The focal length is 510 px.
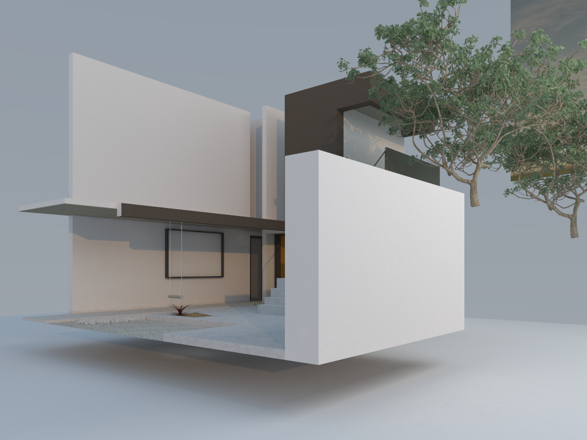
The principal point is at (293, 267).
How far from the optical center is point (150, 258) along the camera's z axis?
12764 mm

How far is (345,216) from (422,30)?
4.53 meters

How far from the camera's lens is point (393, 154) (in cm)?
1278

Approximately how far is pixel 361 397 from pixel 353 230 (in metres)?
2.24

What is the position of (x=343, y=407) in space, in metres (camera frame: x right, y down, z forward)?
(0.61, 1.71, 6.20)

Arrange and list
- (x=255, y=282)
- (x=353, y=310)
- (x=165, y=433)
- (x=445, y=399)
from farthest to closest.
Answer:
(x=255, y=282) → (x=445, y=399) → (x=353, y=310) → (x=165, y=433)

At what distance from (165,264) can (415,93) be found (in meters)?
7.34

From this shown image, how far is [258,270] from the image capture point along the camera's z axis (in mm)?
15877

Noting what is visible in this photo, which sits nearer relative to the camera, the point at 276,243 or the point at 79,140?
the point at 79,140

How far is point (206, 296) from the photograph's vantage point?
46.5 ft

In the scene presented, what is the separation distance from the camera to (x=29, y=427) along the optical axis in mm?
5389

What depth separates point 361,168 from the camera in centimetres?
622

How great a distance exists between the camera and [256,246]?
15795mm

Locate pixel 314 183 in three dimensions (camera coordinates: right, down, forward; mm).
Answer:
(237, -928, 5574)

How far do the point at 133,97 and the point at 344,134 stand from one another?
5.35 m

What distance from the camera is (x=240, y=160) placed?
15191 mm

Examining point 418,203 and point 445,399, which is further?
point 418,203

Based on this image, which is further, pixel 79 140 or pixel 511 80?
pixel 79 140

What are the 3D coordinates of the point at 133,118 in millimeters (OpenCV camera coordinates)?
(-3912, -3652, 12403)

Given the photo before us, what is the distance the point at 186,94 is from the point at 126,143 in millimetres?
2439

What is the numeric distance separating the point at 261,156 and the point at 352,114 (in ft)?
12.4

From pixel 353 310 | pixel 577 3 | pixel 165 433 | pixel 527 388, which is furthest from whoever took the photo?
pixel 577 3

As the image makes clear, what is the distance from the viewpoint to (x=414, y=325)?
7320 millimetres
